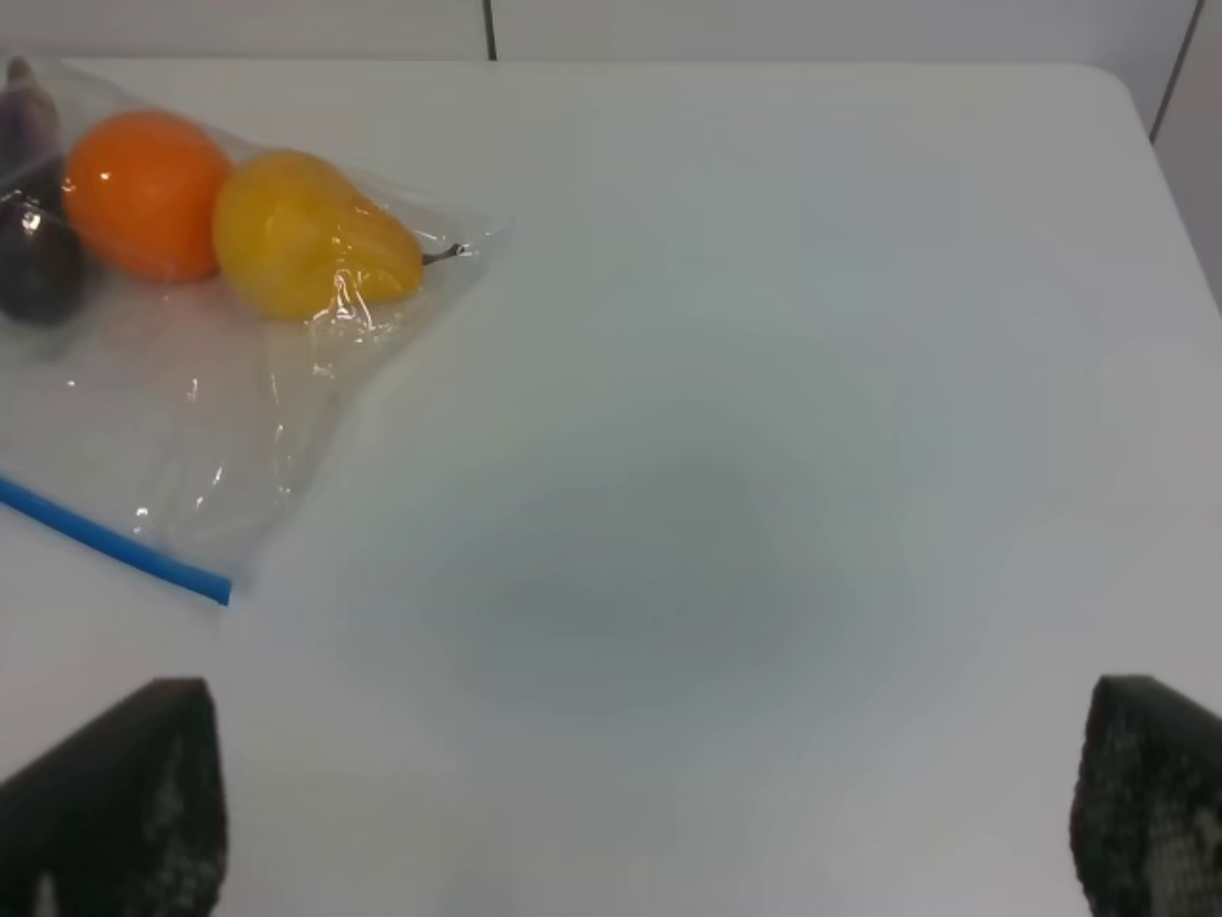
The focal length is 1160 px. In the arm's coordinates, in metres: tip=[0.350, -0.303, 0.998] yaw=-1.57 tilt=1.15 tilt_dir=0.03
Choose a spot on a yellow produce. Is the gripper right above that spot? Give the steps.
Yellow produce: pixel (308, 247)
Spot straight below the gripper: below the image
Gap right in the image ≈ -0.130 m
Gap up in the image ≈ 0.341 m
Image right, in the arm's axes = (cos(yaw), sin(yaw)) = (cos(-1.57), sin(-1.57)) = (0.001, -1.000)
Image up, in the arm's axes = (-sin(yaw), cos(yaw)) = (1.000, 0.001)
Move = gap right × image right + gap up × image up = -0.130 × (0.001, -1.000) + 0.341 × (1.000, 0.001) = (0.341, 0.130) m
New position = tip + move = (0.350, -0.303) + (0.341, 0.130) = (0.691, -0.173) m
Length of the move = √(0.341² + 0.130²) = 0.365 m
Lined up (within 0.02 m)? 0.365 ≥ 0.02, so no
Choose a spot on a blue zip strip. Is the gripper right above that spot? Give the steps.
Blue zip strip: pixel (138, 554)
Spot straight below the gripper: below the image
Gap right in the image ≈ -0.191 m
Gap up in the image ≈ 0.227 m
Image right, in the arm's axes = (cos(yaw), sin(yaw)) = (cos(-1.57), sin(-1.57)) = (0.001, -1.000)
Image up, in the arm's axes = (-sin(yaw), cos(yaw)) = (1.000, 0.001)
Move = gap right × image right + gap up × image up = -0.191 × (0.001, -1.000) + 0.227 × (1.000, 0.001) = (0.227, 0.191) m
New position = tip + move = (0.350, -0.303) + (0.227, 0.191) = (0.577, -0.112) m
Length of the move = √(0.227² + 0.191²) = 0.297 m
Lined up (within 0.02 m)? 0.297 ≥ 0.02, so no
